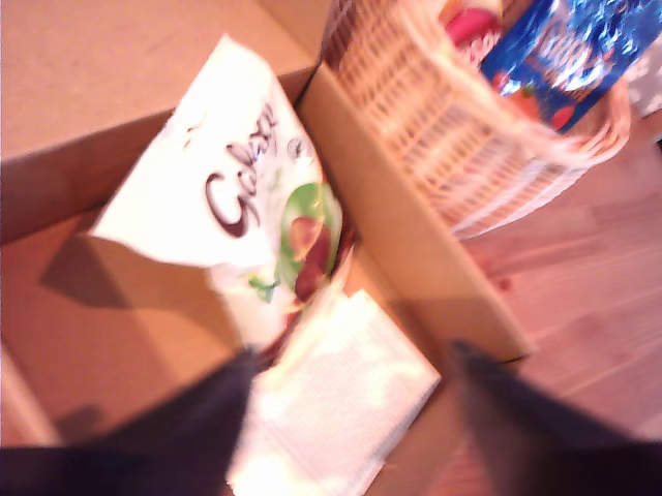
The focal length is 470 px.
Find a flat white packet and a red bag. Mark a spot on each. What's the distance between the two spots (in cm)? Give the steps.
Flat white packet: at (341, 404), depth ≈ 25.9 cm
Red bag: at (471, 21), depth ≈ 25.2 cm
Gap across the image ≈ 21.9 cm
Depth gap = 25.9 - 25.2 = 0.7 cm
Total distance = √(gap across the image² + depth gap²) = √(21.9² + 0.7²) = 21.9 cm
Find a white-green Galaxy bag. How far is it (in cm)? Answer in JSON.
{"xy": [249, 197], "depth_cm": 20.4}
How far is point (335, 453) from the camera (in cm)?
24.7
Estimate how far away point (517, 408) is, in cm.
9.0
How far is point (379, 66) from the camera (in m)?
0.25
